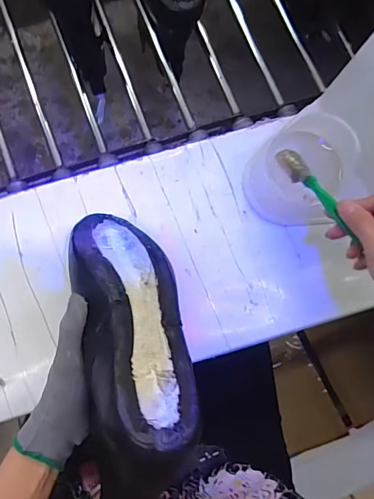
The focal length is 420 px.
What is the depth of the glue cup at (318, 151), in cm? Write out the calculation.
Edges: (245, 167), (356, 167)
Physical size ~ 11.5 cm
Size in the image = 356 - 245 = 111 px
Distance = focal length * physical size / size in the image = 420 * 11.5 / 111 = 43.5 cm
